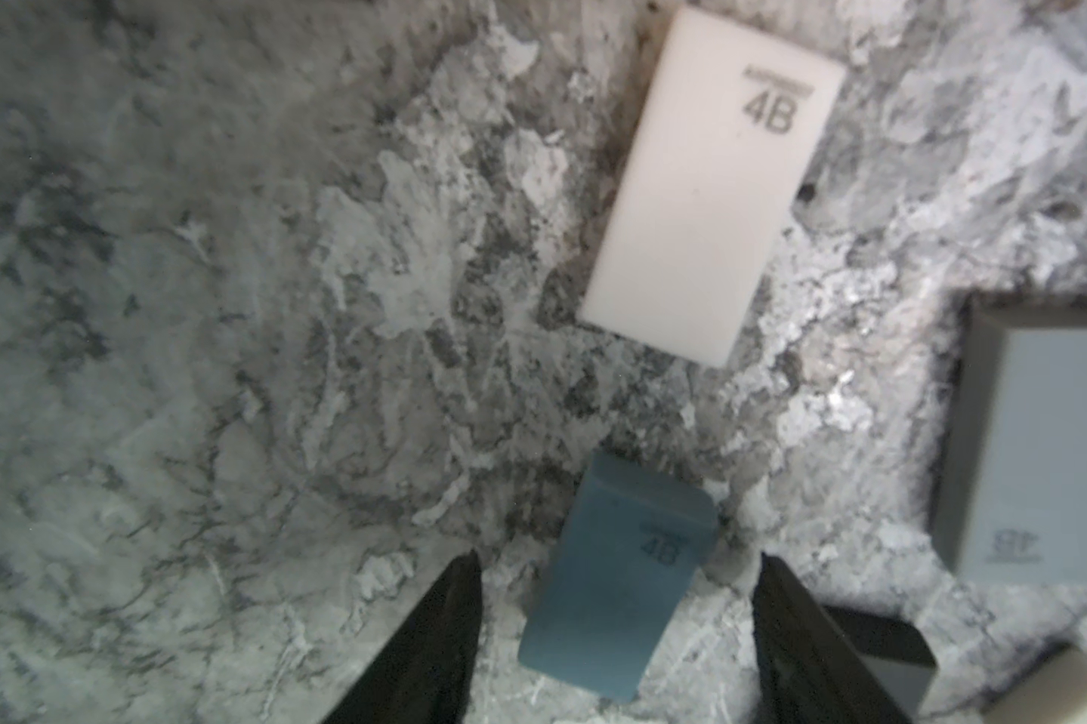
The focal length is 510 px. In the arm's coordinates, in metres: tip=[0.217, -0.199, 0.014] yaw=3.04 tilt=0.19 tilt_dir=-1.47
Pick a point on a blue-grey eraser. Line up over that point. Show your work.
Blue-grey eraser: pixel (638, 535)
Going straight down, the gripper lands at: (607, 581)
Offset right in the picture ≈ 0.006 m
Offset up in the picture ≈ 0.013 m
Picture right, in the arm's axes = (cos(yaw), sin(yaw)) = (cos(3.04), sin(3.04)) = (-0.995, 0.101)
Picture up, in the arm's axes = (-sin(yaw), cos(yaw)) = (-0.101, -0.995)
Move = offset right × picture right + offset up × picture up = 0.006 × (-0.995, 0.101) + 0.013 × (-0.101, -0.995) = (-0.007, -0.012) m
Goal = tip + move = (0.217, -0.199) + (-0.007, -0.012) = (0.210, -0.211) m
Length of the move = √((-0.007)² + (-0.012)²) = 0.014 m
Already lined up (within 0.02 m)? 0.014 < 0.02, so yes
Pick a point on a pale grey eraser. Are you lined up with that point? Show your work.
Pale grey eraser: pixel (1061, 371)
Going straight down, the gripper lands at: (607, 581)
Offset right in the picture ≈ 0.069 m
Offset up in the picture ≈ 0.043 m
Picture right, in the arm's axes = (cos(yaw), sin(yaw)) = (cos(3.04), sin(3.04)) = (-0.995, 0.101)
Picture up, in the arm's axes = (-sin(yaw), cos(yaw)) = (-0.101, -0.995)
Move = offset right × picture right + offset up × picture up = 0.069 × (-0.995, 0.101) + 0.043 × (-0.101, -0.995) = (-0.073, -0.036) m
Goal = tip + move = (0.217, -0.199) + (-0.073, -0.036) = (0.144, -0.235) m
Length of the move = √((-0.073)² + (-0.036)²) = 0.081 m
Lined up (within 0.02 m)? 0.081 ≥ 0.02, so no
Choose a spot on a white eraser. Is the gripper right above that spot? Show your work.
White eraser: pixel (739, 101)
Going straight down, the gripper lands at: (607, 581)
Offset right in the picture ≈ 0.018 m
Offset up in the picture ≈ 0.079 m
Picture right, in the arm's axes = (cos(yaw), sin(yaw)) = (cos(3.04), sin(3.04)) = (-0.995, 0.101)
Picture up, in the arm's axes = (-sin(yaw), cos(yaw)) = (-0.101, -0.995)
Move = offset right × picture right + offset up × picture up = 0.018 × (-0.995, 0.101) + 0.079 × (-0.101, -0.995) = (-0.026, -0.077) m
Goal = tip + move = (0.217, -0.199) + (-0.026, -0.077) = (0.191, -0.276) m
Length of the move = √((-0.026)² + (-0.077)²) = 0.081 m
Lined up (within 0.02 m)? 0.081 ≥ 0.02, so no
